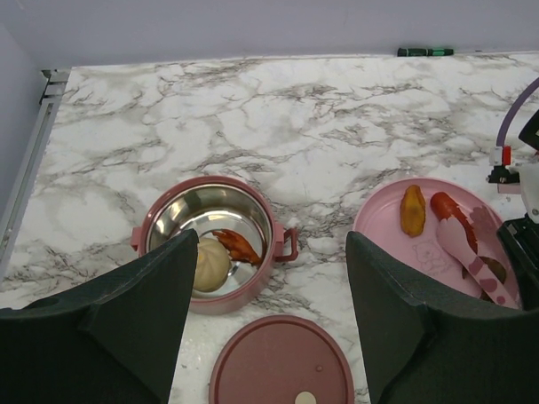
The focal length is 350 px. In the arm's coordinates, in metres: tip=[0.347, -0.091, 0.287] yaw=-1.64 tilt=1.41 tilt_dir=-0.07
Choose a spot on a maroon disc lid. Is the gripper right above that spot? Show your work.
Maroon disc lid: at (281, 360)
Spot straight below the gripper: (275, 338)
Offset right in the image ≈ 0.006 m
Offset up in the image ≈ -0.021 m
Image right, in the arm's axes = (cos(yaw), sin(yaw)) = (cos(-1.64), sin(-1.64)) = (-0.069, -0.998)
Image up, in the arm's axes = (-sin(yaw), cos(yaw)) = (0.998, -0.069)
Move = offset right × image right + offset up × image up = 0.006 × (-0.069, -0.998) + (-0.021) × (0.998, -0.069) = (-0.021, -0.005) m
Target = tip + move = (0.347, -0.091) + (-0.021, -0.005) = (0.326, -0.096) m
Length of the move = √((-0.021)² + (-0.005)²) = 0.022 m
Lined up (within 0.02 m)? 0.022 ≥ 0.02, so no
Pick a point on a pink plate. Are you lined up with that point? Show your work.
Pink plate: at (377, 221)
Spot straight below the gripper: (275, 338)
Offset right in the image ≈ 0.131 m
Offset up in the image ≈ 0.142 m
Image right, in the arm's axes = (cos(yaw), sin(yaw)) = (cos(-1.64), sin(-1.64)) = (-0.069, -0.998)
Image up, in the arm's axes = (-sin(yaw), cos(yaw)) = (0.998, -0.069)
Move = offset right × image right + offset up × image up = 0.131 × (-0.069, -0.998) + 0.142 × (0.998, -0.069) = (0.133, -0.141) m
Target = tip + move = (0.347, -0.091) + (0.133, -0.141) = (0.480, -0.232) m
Length of the move = √(0.133² + (-0.141)²) = 0.194 m
Lined up (within 0.02 m)? 0.194 ≥ 0.02, so no
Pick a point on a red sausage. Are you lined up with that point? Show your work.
Red sausage: at (445, 208)
Spot straight below the gripper: (275, 338)
Offset right in the image ≈ 0.211 m
Offset up in the image ≈ 0.149 m
Image right, in the arm's axes = (cos(yaw), sin(yaw)) = (cos(-1.64), sin(-1.64)) = (-0.069, -0.998)
Image up, in the arm's axes = (-sin(yaw), cos(yaw)) = (0.998, -0.069)
Move = offset right × image right + offset up × image up = 0.211 × (-0.069, -0.998) + 0.149 × (0.998, -0.069) = (0.134, -0.221) m
Target = tip + move = (0.347, -0.091) + (0.134, -0.221) = (0.481, -0.312) m
Length of the move = √(0.134² + (-0.221)²) = 0.258 m
Lined up (within 0.02 m)? 0.258 ≥ 0.02, so no
